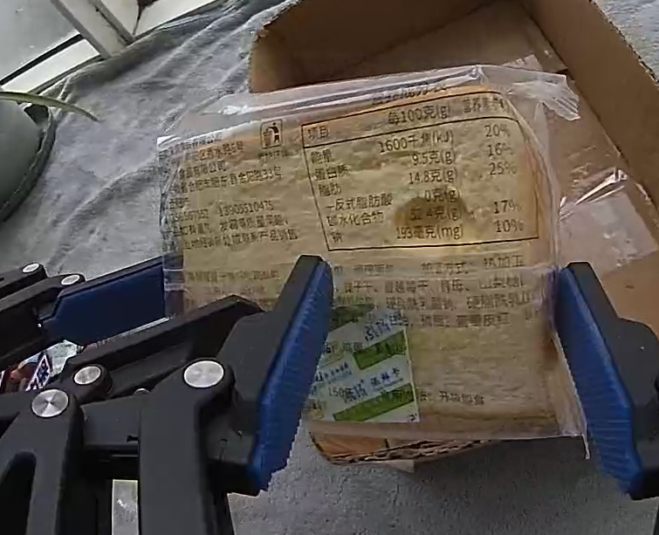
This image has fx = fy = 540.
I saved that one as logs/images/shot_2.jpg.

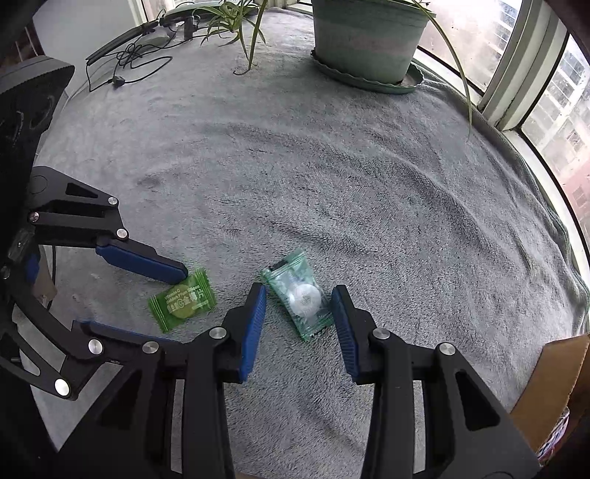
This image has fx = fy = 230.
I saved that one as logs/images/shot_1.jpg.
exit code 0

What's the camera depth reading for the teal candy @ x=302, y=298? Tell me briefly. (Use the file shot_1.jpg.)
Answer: About 122 mm from the camera.
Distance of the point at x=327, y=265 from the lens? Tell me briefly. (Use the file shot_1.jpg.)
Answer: Roughly 134 mm from the viewpoint.
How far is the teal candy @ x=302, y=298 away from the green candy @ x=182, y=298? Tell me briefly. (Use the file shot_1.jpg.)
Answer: I get 72 mm.
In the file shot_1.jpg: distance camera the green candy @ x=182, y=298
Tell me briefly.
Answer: Looks like 121 mm.
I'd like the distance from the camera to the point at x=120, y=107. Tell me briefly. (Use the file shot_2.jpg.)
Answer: Roughly 469 mm.
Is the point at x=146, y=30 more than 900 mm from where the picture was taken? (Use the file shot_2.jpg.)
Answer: No.
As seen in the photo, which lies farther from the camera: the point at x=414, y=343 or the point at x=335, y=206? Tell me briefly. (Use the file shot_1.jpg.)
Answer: It's the point at x=335, y=206.
